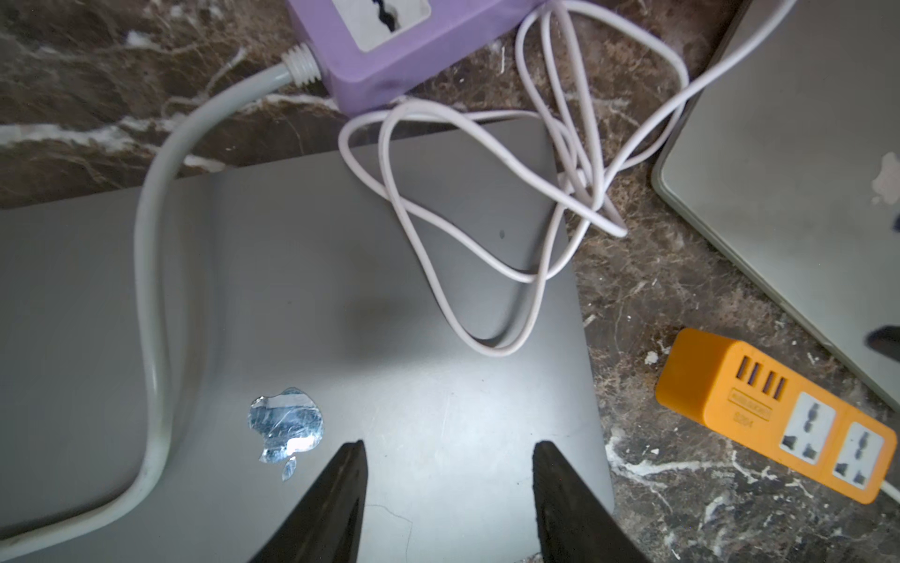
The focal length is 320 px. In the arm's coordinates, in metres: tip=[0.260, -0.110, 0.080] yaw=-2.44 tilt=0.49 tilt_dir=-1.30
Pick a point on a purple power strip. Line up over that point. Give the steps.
Purple power strip: pixel (367, 79)
Where the gripper would land: (419, 388)
Error right in the picture ≈ -0.023 m
Error up in the picture ≈ 0.124 m
Picture right, in the arm's axes = (cos(yaw), sin(yaw)) = (cos(-2.44), sin(-2.44)) = (-0.764, -0.645)
Picture up, in the arm's axes = (-sin(yaw), cos(yaw)) = (0.645, -0.764)
Move = error right × picture right + error up × picture up = -0.023 × (-0.764, -0.645) + 0.124 × (0.645, -0.764) = (0.098, -0.080) m
New position = tip + move = (0.260, -0.110) + (0.098, -0.080) = (0.358, -0.190) m
Distance to move = √(0.098² + (-0.080)²) = 0.127 m
Lined up to begin with (within 0.02 m)? 0.127 ≥ 0.02, so no
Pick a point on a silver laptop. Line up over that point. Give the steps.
Silver laptop: pixel (776, 171)
Where the gripper would land: (419, 388)
Error right in the picture ≈ 0.219 m
Error up in the picture ≈ 0.110 m
Picture right, in the arm's axes = (cos(yaw), sin(yaw)) = (cos(-2.44), sin(-2.44)) = (-0.764, -0.645)
Picture up, in the arm's axes = (-sin(yaw), cos(yaw)) = (0.645, -0.764)
Move = error right × picture right + error up × picture up = 0.219 × (-0.764, -0.645) + 0.110 × (0.645, -0.764) = (-0.096, -0.225) m
New position = tip + move = (0.260, -0.110) + (-0.096, -0.225) = (0.164, -0.335) m
Distance to move = √((-0.096)² + (-0.225)²) = 0.245 m
Lined up to begin with (within 0.02 m)? 0.245 ≥ 0.02, so no
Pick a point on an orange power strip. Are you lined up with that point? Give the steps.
Orange power strip: pixel (723, 384)
Where the gripper would land: (419, 388)
Error right in the picture ≈ 0.163 m
Error up in the picture ≈ -0.004 m
Picture right, in the arm's axes = (cos(yaw), sin(yaw)) = (cos(-2.44), sin(-2.44)) = (-0.764, -0.645)
Picture up, in the arm's axes = (-sin(yaw), cos(yaw)) = (0.645, -0.764)
Move = error right × picture right + error up × picture up = 0.163 × (-0.764, -0.645) + (-0.004) × (0.645, -0.764) = (-0.127, -0.102) m
New position = tip + move = (0.260, -0.110) + (-0.127, -0.102) = (0.133, -0.212) m
Distance to move = √((-0.127)² + (-0.102)²) = 0.163 m
Lined up (within 0.02 m)? 0.163 ≥ 0.02, so no
